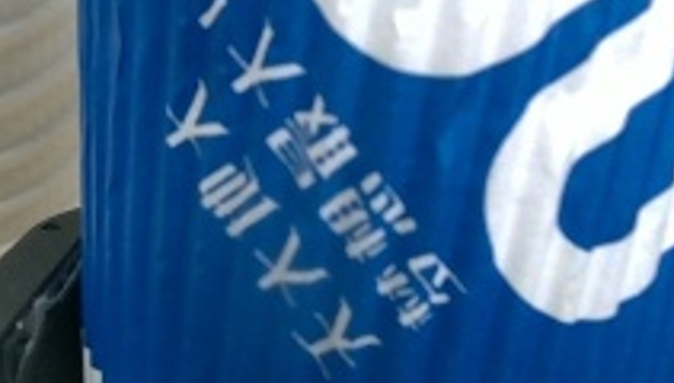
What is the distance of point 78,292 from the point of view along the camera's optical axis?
0.07m

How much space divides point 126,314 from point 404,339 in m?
0.02

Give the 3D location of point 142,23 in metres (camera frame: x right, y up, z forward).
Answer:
(-0.014, 0.012, 0.048)

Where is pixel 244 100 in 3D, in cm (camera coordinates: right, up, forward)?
(-0.6, 0.6, 4.7)

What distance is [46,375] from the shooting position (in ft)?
0.21

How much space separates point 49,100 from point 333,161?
0.352ft

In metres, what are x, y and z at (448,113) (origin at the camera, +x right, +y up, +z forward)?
(0.007, 0.005, 0.045)

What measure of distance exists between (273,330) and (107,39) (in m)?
0.03

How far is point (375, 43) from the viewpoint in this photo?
0.04 metres

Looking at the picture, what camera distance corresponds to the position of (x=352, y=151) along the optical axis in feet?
0.15

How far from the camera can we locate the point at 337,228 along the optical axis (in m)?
0.05

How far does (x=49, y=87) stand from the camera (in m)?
0.13

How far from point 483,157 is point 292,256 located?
14mm

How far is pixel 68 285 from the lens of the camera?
0.233 ft

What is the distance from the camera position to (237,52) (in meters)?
0.05

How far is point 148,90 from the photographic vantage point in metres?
0.05
